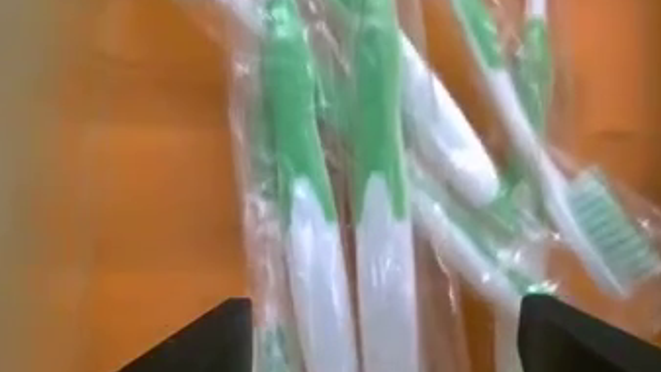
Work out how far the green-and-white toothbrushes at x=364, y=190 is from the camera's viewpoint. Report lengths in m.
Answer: 0.158
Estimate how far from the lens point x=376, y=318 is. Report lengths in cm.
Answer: 15.2
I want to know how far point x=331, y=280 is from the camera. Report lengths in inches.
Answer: 6.0
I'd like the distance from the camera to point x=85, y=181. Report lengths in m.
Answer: 0.192
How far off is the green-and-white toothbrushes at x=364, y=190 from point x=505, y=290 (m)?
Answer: 0.045
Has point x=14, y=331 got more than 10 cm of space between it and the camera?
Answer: Yep.
